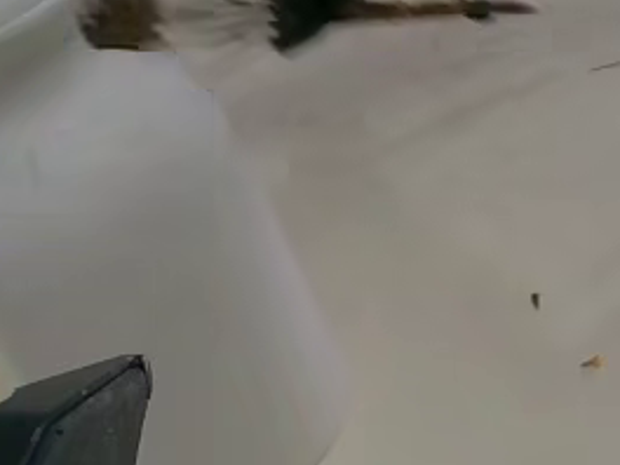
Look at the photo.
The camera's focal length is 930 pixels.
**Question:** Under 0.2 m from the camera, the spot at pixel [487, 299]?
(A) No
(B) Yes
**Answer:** (A) No

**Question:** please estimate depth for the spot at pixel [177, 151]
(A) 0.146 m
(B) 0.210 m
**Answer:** (B) 0.210 m

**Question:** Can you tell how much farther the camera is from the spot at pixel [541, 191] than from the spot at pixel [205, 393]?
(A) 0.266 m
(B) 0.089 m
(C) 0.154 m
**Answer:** (B) 0.089 m

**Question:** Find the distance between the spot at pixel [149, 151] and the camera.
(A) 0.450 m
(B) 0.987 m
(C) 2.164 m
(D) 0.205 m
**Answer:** (D) 0.205 m

